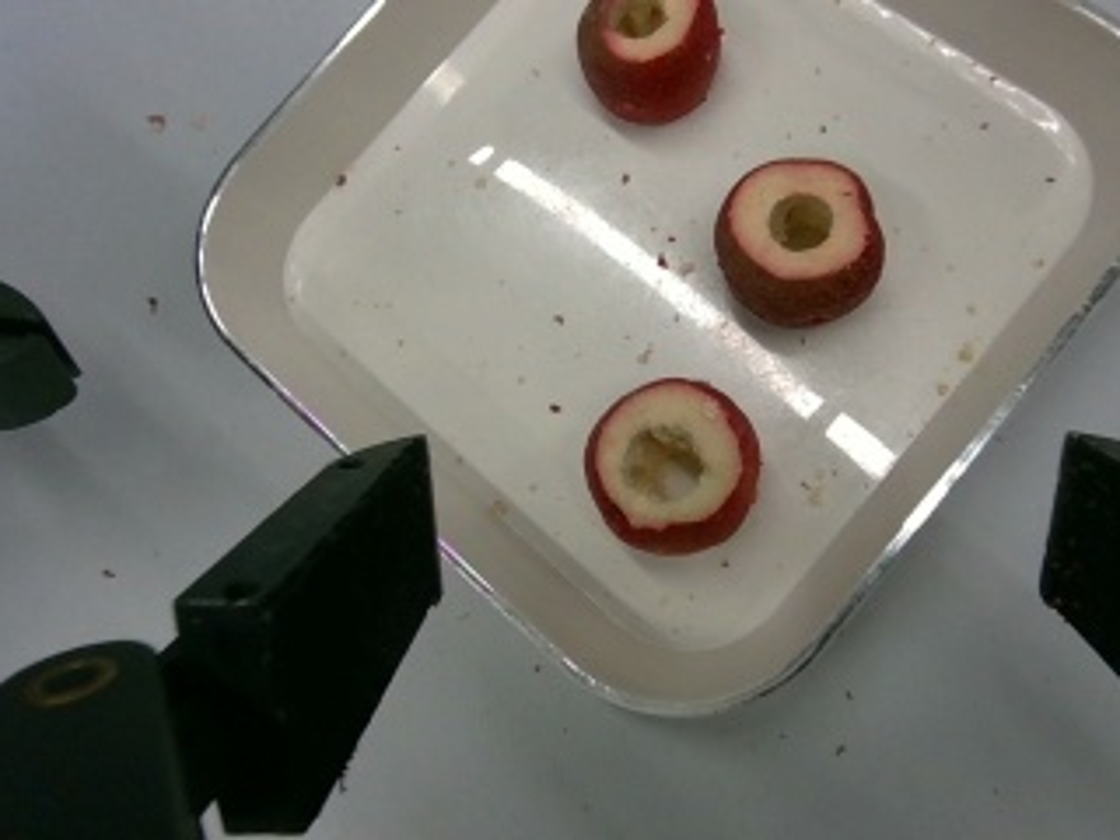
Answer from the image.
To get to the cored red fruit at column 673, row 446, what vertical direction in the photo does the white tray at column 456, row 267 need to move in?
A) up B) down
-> B
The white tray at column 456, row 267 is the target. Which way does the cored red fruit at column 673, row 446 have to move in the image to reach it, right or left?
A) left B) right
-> A
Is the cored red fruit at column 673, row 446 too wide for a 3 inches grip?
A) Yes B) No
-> B
